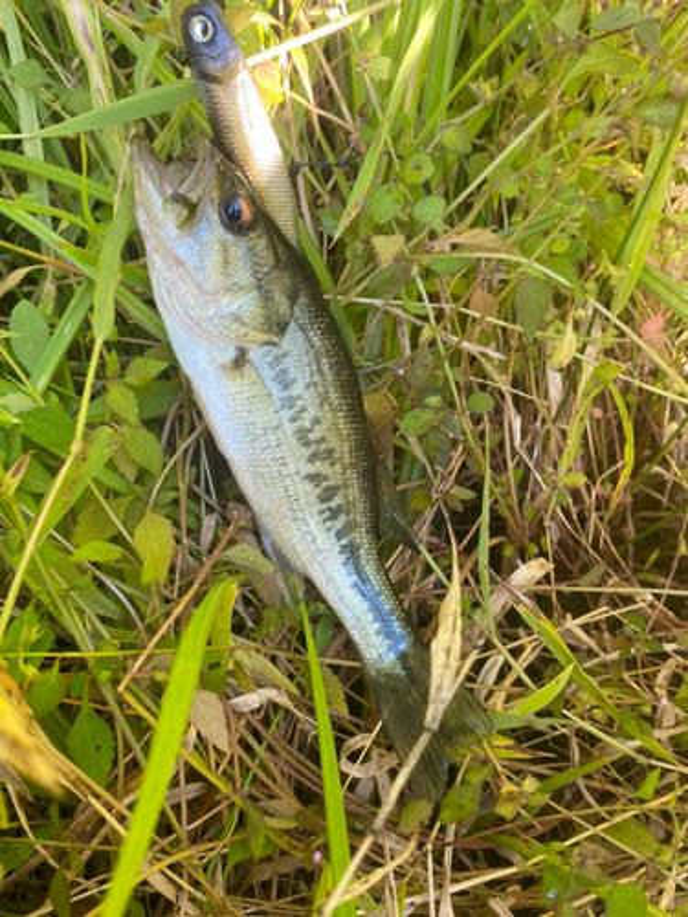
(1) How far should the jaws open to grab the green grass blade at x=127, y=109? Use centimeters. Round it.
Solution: My estimate is 1 centimeter.
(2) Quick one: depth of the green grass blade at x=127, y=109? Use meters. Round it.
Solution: It's about 0.28 meters away.
